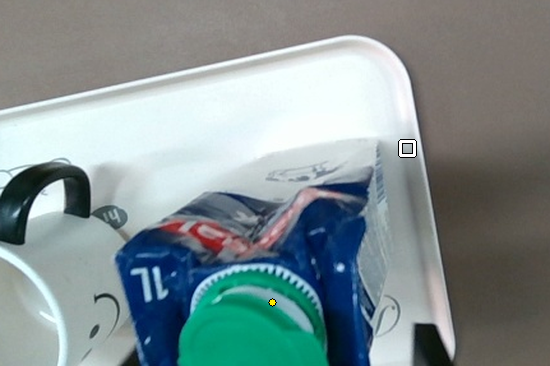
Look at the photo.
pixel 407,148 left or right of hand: right
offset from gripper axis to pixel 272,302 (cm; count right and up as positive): (0, 4)
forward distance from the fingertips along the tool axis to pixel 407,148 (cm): 13
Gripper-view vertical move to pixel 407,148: up
